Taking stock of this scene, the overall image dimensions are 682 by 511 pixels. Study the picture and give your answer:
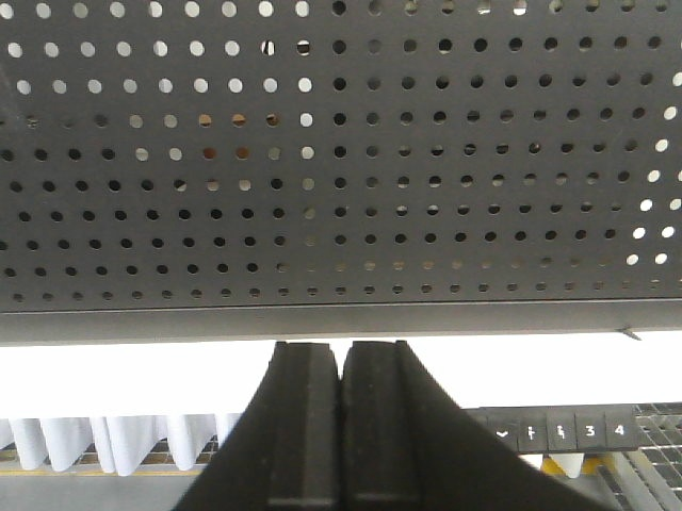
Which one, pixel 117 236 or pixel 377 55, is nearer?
pixel 377 55

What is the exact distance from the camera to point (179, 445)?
116.8 cm

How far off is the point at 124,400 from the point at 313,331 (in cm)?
11.0

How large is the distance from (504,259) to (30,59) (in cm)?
25.1

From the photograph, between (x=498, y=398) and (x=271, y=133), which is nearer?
(x=271, y=133)

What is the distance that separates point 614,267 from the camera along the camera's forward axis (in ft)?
0.956

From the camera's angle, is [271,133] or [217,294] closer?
[271,133]

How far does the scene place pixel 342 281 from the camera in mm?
292

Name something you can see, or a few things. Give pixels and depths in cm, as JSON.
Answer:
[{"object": "desk control panel", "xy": [559, 430], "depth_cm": 29.4}]

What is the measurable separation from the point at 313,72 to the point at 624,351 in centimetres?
22.6

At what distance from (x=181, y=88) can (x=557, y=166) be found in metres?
0.186

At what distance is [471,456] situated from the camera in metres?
0.070

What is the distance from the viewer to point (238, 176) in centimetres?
26.4

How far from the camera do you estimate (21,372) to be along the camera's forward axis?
0.294 meters

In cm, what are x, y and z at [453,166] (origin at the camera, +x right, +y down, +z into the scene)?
(5.6, -3.6, 26.4)

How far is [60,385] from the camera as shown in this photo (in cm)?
29.2

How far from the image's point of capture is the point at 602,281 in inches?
11.68

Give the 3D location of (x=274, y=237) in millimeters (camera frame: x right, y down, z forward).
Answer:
(-35, -1, 279)
